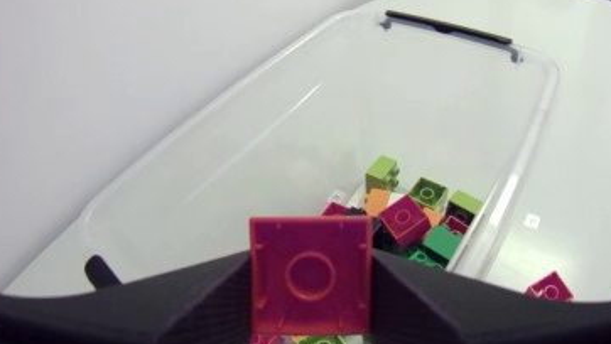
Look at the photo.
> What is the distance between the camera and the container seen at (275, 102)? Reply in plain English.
The camera is separated from the container seen at (275, 102) by 0.276 meters.
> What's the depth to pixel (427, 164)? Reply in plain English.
Along the camera's viewing axis, pixel (427, 164) is 0.363 meters out.
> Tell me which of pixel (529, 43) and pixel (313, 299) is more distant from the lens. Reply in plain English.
As for pixel (529, 43) and pixel (313, 299), the farther away is pixel (529, 43).
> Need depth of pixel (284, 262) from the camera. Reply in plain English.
The z-distance from the camera to pixel (284, 262) is 0.098 meters.
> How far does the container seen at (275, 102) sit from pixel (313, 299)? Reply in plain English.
The distance from pixel (313, 299) to the container seen at (275, 102) is 0.200 meters.
